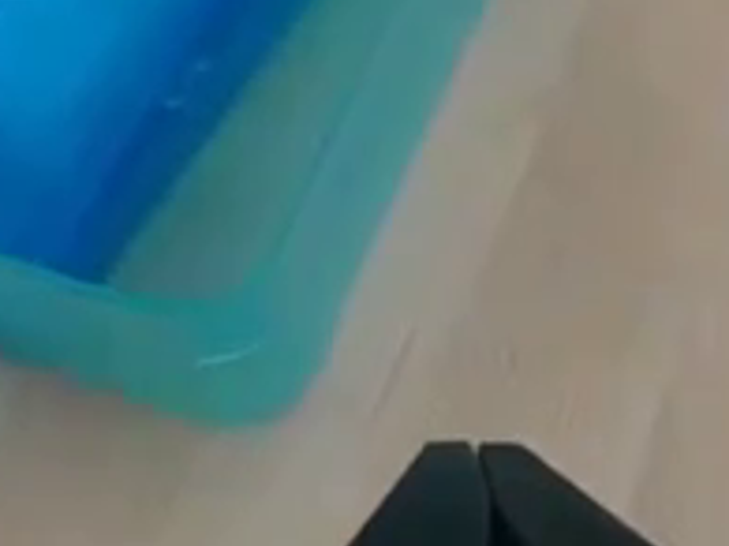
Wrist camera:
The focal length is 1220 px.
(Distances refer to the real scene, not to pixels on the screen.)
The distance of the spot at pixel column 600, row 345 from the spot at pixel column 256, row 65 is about one hundred seventeen millimetres.
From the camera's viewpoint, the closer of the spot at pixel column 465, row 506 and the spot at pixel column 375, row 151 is the spot at pixel column 465, row 506.
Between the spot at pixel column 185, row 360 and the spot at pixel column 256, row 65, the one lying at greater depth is the spot at pixel column 256, row 65.
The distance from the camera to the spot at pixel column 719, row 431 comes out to two hundred fifty-eight millimetres.
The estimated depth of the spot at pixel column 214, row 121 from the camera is three hundred ten millimetres.
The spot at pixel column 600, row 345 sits two hundred seventy-two millimetres from the camera.
